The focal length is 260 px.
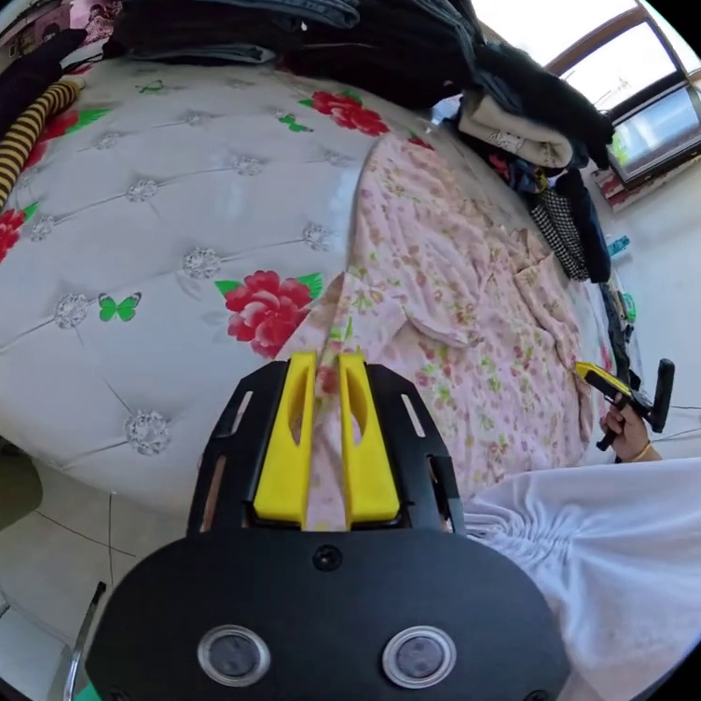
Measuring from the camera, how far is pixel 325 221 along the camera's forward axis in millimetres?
278

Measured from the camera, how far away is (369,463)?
0.073m

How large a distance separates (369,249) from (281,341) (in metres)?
0.153

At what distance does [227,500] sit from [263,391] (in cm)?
4.2

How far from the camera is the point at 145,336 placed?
17.3 cm

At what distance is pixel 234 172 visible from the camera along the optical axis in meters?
0.245

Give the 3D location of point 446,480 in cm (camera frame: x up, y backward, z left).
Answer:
(-3.8, -7.0, -2.9)

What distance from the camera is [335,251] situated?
0.272 metres

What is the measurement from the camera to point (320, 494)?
0.633 feet

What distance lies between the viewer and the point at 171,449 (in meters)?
0.160

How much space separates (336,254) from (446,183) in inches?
13.23

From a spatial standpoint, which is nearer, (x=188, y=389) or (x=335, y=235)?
(x=188, y=389)

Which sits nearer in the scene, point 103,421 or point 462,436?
point 103,421

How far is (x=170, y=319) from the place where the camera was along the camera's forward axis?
7.30 inches

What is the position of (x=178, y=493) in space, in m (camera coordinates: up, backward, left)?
(-0.109, -0.154, 0.130)

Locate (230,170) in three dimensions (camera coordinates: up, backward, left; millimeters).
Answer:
(211, -243, 136)

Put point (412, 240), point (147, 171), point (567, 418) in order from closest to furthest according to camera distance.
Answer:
1. point (147, 171)
2. point (412, 240)
3. point (567, 418)

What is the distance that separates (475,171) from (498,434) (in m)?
0.601

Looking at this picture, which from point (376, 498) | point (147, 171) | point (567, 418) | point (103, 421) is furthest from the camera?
point (567, 418)

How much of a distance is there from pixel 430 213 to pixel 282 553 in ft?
1.422

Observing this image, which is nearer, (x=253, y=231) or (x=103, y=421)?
(x=103, y=421)

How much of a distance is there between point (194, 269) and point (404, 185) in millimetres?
329

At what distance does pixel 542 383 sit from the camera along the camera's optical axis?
403mm
